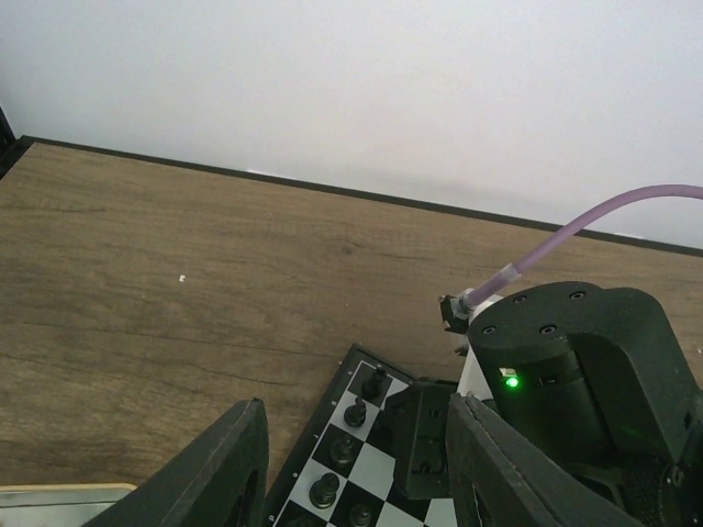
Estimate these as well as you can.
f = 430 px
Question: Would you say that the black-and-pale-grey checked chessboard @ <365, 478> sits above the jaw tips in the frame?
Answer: No.

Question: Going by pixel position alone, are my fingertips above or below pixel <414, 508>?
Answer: In the photo, the fingertips are above pixel <414, 508>.

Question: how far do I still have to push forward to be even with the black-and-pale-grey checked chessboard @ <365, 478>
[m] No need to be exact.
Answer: Still 0.15 m.

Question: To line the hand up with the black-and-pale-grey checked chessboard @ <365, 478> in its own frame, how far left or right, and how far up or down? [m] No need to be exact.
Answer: Go 0.01 m right and 0.21 m down.

